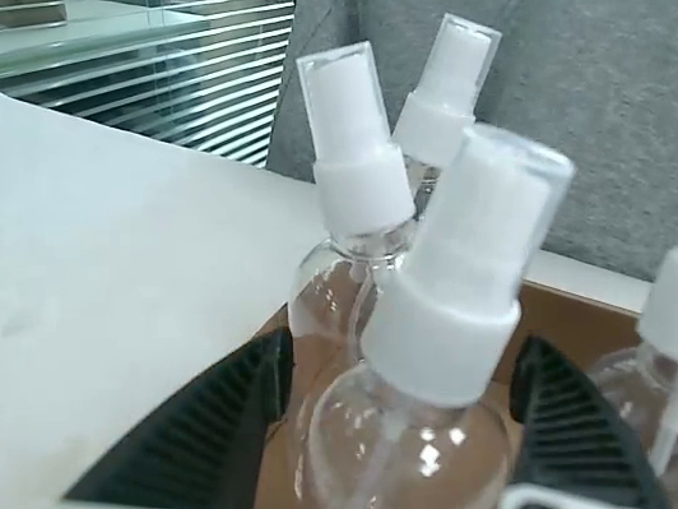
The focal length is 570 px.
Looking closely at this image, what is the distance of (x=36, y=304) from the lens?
0.28 metres

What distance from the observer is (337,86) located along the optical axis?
12.9 cm

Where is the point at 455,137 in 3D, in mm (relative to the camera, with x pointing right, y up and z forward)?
(35, 35, 172)

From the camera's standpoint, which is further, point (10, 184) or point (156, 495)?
point (10, 184)

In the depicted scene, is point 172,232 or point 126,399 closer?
point 126,399

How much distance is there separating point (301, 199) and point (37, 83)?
1.753 ft

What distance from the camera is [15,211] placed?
1.159ft

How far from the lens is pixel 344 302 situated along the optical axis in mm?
145

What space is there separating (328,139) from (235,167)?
0.989 feet

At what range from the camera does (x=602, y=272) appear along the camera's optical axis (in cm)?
33.8

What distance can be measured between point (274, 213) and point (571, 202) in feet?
0.60

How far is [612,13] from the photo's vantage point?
0.29m

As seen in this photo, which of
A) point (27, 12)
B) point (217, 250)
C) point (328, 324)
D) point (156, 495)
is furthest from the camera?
point (27, 12)

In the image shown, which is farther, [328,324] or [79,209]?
[79,209]

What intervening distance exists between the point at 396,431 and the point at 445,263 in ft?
0.11

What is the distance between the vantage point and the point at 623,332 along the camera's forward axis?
8.52 inches

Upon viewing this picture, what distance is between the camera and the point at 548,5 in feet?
1.03

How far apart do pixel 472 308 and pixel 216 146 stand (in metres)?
0.99

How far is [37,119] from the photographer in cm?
47.4

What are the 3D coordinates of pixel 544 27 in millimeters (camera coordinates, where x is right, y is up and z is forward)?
(115, 127, 320)

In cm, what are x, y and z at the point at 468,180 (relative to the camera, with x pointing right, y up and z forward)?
(2.1, 1.2, 9.4)

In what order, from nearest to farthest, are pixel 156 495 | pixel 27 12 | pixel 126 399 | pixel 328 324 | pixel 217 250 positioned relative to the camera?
pixel 156 495, pixel 328 324, pixel 126 399, pixel 217 250, pixel 27 12

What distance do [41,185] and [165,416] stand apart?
1.101ft
